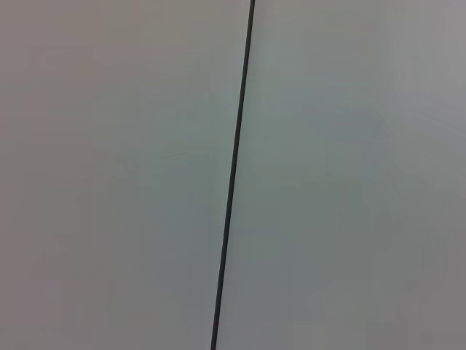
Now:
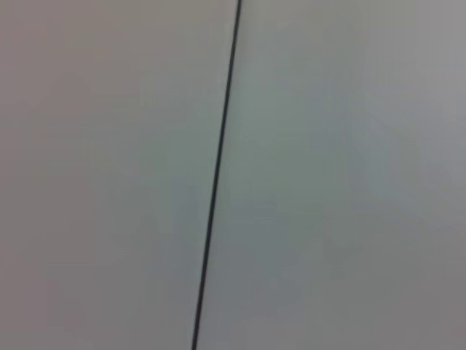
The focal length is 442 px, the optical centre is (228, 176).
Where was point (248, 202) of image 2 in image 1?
[265, 173]
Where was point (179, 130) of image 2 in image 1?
[191, 98]
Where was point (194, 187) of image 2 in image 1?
[208, 157]
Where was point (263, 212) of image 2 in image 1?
[281, 183]
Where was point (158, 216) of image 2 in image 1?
[171, 188]
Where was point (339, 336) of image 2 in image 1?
[363, 311]
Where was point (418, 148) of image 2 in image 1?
[447, 112]
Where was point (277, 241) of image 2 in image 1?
[296, 213]
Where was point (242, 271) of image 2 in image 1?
[259, 245]
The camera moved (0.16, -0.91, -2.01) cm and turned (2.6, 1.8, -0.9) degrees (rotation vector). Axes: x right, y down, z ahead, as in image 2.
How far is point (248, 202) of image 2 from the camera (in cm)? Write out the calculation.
In image 1: (265, 173)
Lens distortion: small
Corrected for the turn = (265, 173) rotated by (-2.6, -1.8, 0.9) degrees = (251, 194)
Parallax in y = 194 − 202 = -8 px, too small to triangulate
Depth ≈ 41.5 cm
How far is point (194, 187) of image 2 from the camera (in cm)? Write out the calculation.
In image 1: (208, 157)
Lens distortion: small
Corrected for the turn = (208, 157) rotated by (-2.6, -1.8, 0.9) degrees = (194, 177)
Parallax in y = 177 − 187 = -10 px
Pixels from centre = 177 − 176 = 1 px
Depth = (focal length × move down − pixels from centre × move ahead) / parallax = (442 × (-0.91) − 1 × (-2.01)) / (-10) = (-402.22 − (-2.01)) / (-10) = -400.21 / (-10) = 40.0 cm
